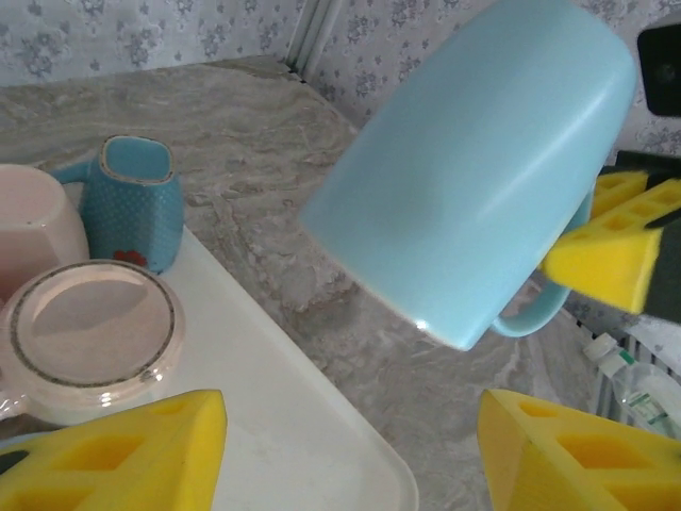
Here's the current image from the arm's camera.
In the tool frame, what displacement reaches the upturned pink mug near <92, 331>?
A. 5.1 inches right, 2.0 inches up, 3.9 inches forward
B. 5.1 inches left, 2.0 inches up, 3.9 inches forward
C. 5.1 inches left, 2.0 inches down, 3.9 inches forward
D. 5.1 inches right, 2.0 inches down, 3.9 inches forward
C.
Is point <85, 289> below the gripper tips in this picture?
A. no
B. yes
A.
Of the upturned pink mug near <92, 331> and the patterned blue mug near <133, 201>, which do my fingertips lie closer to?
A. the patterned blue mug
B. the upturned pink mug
B.
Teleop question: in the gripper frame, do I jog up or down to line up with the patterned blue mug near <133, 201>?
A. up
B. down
B.
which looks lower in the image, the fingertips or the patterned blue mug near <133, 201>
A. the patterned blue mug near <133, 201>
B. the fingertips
B.
